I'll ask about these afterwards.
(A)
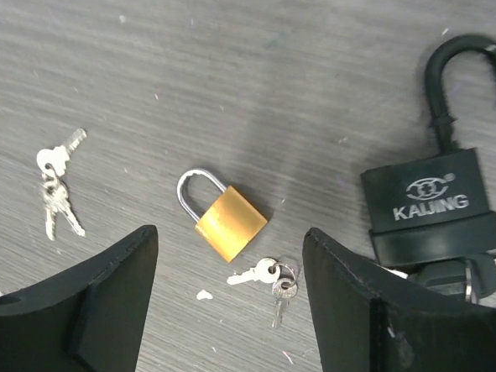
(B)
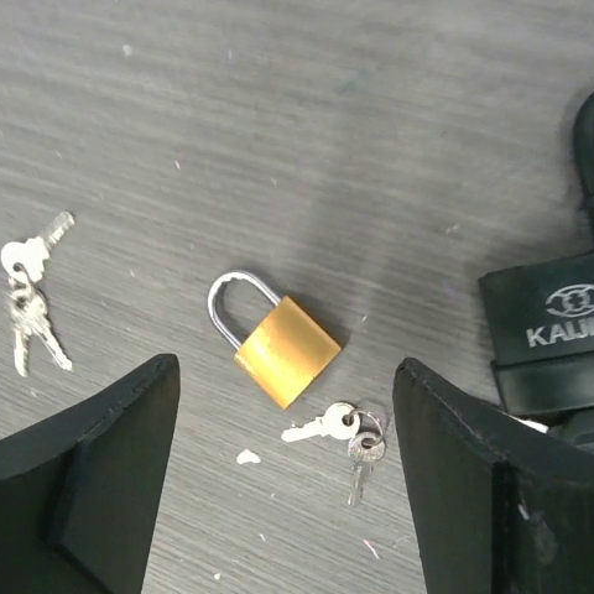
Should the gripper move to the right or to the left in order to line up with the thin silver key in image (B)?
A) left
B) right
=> A) left
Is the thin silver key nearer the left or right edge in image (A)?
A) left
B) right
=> A) left
